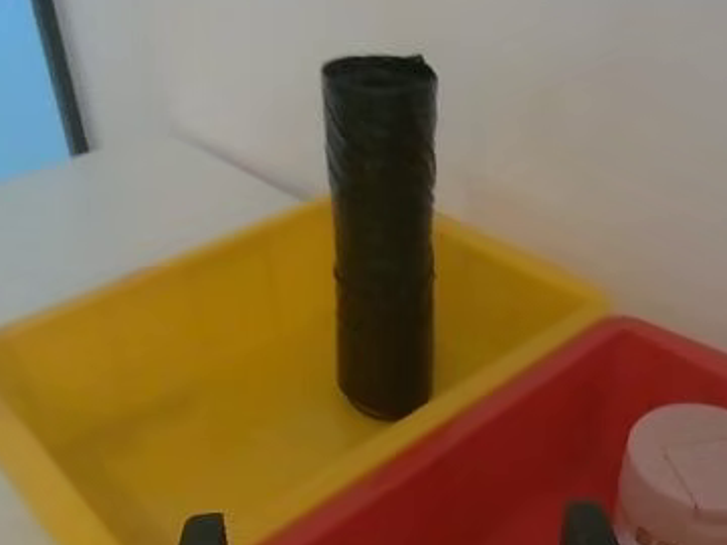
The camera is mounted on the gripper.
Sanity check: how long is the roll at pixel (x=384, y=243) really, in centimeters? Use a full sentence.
The actual length of the roll at pixel (x=384, y=243) is close to 16 cm.
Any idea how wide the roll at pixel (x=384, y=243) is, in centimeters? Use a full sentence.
The width of the roll at pixel (x=384, y=243) is 4 cm.
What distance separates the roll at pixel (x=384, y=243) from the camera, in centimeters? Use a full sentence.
Measured from the camera, the roll at pixel (x=384, y=243) is 32 cm away.
